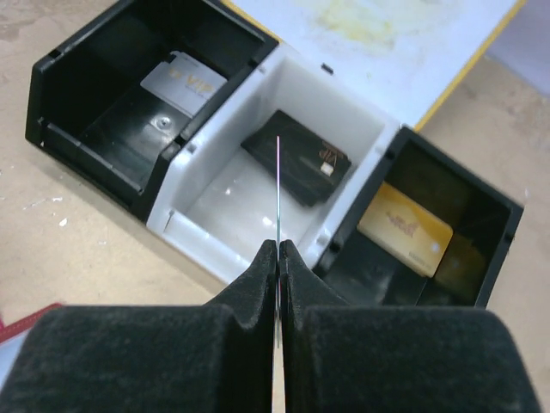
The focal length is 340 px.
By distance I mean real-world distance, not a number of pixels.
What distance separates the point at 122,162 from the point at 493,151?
1.297 ft

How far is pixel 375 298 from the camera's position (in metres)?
0.304

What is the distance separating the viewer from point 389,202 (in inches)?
12.97

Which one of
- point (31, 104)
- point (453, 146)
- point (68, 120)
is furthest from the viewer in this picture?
point (453, 146)

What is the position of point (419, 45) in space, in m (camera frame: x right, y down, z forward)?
(0.134, -0.160, 0.322)

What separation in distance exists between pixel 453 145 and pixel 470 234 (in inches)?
4.64

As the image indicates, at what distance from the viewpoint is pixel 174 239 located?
0.853 ft

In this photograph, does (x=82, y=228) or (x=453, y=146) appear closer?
(x=82, y=228)

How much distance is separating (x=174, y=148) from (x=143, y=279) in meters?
0.116

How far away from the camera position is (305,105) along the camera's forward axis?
30.6cm

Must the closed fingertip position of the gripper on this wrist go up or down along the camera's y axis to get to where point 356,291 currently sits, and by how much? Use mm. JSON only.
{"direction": "down", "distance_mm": 56}

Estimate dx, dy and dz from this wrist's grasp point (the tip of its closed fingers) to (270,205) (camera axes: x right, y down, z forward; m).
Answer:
(-0.009, -0.021, 0.165)

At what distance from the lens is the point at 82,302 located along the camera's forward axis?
0.265m

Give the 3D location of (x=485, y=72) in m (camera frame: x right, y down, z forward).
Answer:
(0.257, -0.173, 0.417)

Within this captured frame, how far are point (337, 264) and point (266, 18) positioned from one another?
0.840ft

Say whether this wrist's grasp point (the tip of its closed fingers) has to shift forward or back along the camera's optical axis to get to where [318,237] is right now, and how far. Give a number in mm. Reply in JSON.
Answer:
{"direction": "forward", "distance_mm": 92}

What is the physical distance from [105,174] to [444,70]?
0.318 meters

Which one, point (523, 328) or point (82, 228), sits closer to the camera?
point (82, 228)

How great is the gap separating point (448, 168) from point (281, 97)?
0.160 meters

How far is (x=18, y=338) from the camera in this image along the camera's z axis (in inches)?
9.65

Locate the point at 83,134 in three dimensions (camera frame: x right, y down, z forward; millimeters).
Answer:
(-177, -68, 300)

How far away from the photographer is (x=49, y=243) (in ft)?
0.899

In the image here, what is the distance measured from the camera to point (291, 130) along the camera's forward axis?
32.9cm

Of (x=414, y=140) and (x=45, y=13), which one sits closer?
(x=414, y=140)

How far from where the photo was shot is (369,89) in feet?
1.101

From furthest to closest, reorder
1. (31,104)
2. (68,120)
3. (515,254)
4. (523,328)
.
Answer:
1. (515,254)
2. (523,328)
3. (68,120)
4. (31,104)

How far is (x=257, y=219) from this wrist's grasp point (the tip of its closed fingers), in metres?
0.160
